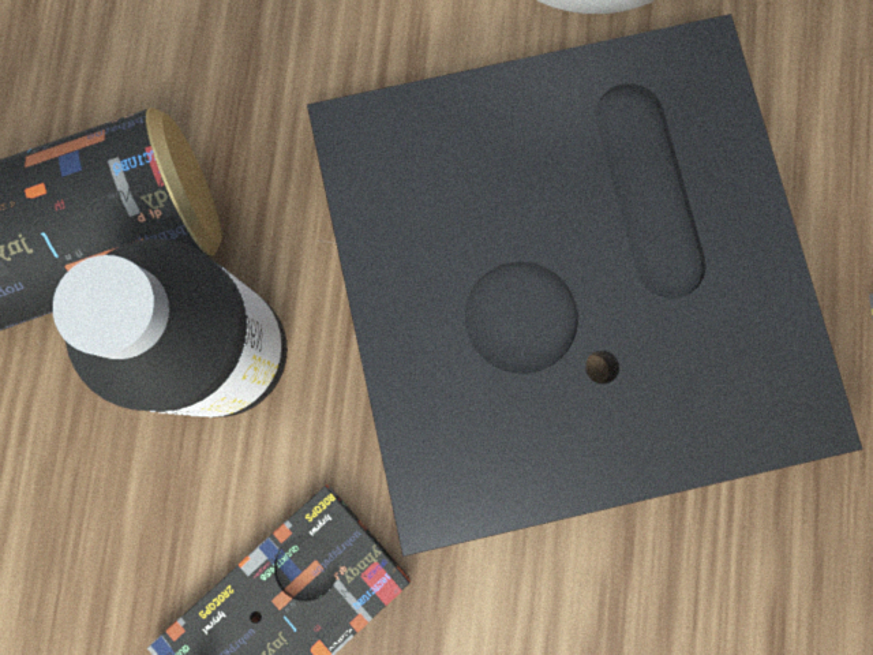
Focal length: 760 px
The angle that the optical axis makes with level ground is 82°.
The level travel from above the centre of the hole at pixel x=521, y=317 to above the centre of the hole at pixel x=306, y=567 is 0.142 m.
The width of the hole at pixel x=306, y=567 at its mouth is 0.028 m.
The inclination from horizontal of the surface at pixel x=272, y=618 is 0°.
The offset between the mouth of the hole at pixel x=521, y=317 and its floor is 0.008 m.
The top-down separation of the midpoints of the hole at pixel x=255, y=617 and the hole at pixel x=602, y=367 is 0.183 m.
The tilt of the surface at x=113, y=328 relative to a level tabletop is 0°.
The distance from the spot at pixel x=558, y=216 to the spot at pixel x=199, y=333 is 0.167 m.
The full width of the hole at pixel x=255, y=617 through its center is 0.005 m.
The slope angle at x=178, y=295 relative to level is 55°.
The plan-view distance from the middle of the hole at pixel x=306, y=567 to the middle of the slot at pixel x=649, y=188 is 0.225 m.
